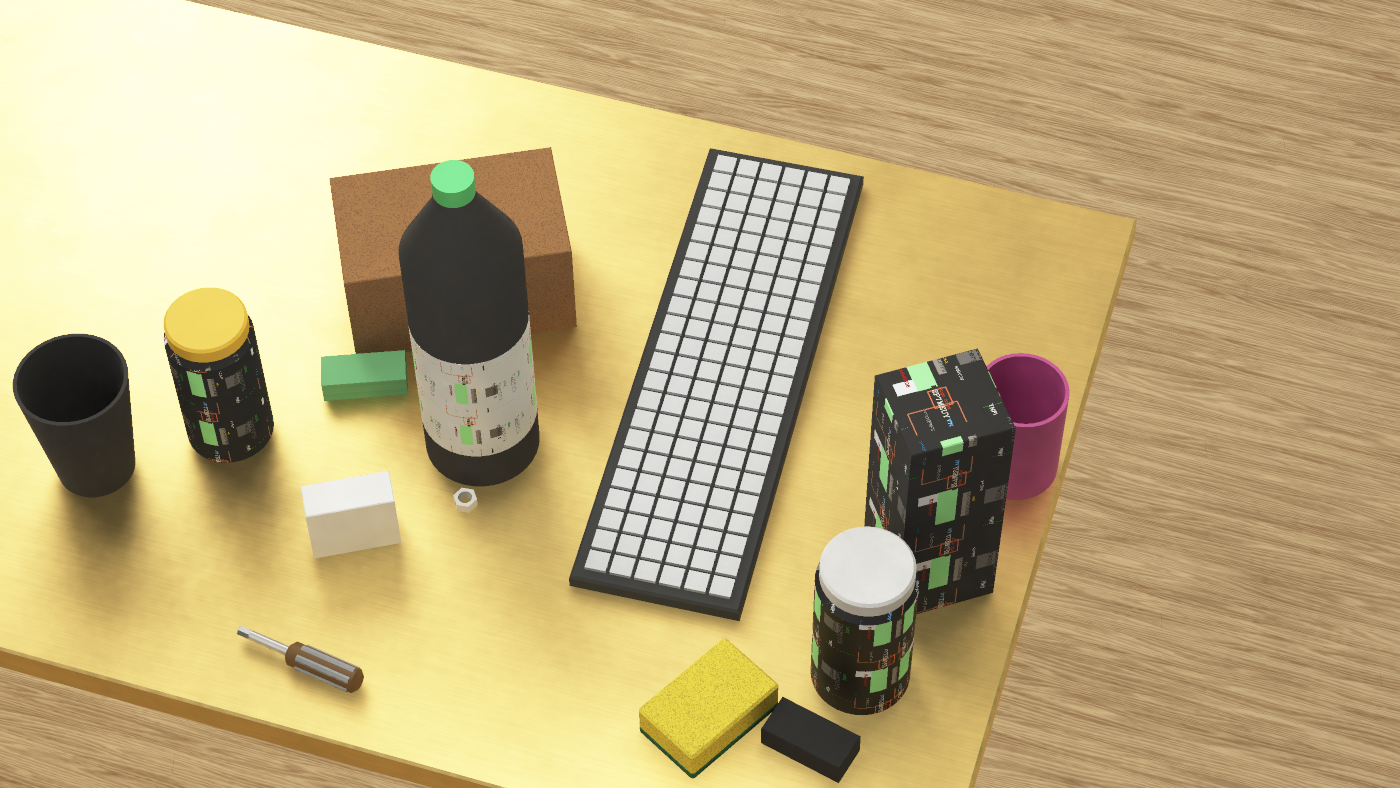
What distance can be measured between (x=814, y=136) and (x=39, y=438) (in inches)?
58.41

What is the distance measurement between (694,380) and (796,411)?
0.08m

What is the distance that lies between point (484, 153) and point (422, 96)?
84mm

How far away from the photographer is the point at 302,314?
7.595 ft

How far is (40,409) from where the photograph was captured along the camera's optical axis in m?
2.18

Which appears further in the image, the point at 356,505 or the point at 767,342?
the point at 767,342

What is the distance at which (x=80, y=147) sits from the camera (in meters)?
2.42

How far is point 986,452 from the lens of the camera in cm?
199.8

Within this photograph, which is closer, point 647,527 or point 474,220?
point 474,220

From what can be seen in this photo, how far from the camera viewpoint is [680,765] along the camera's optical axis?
2065mm

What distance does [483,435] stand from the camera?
2.16 m

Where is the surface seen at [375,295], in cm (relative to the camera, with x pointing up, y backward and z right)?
(7.6, -222.8, -24.9)

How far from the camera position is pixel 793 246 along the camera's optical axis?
7.647 ft

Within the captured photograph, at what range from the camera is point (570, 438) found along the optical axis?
2241mm

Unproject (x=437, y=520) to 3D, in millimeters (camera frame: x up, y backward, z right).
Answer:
(-96, -2197, -198)

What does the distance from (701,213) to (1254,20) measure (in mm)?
1421

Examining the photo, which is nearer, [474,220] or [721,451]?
[474,220]

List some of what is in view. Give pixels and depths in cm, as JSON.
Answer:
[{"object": "jar", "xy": [864, 620], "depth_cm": 198.9}, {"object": "block", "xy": [810, 739], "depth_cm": 205.8}]
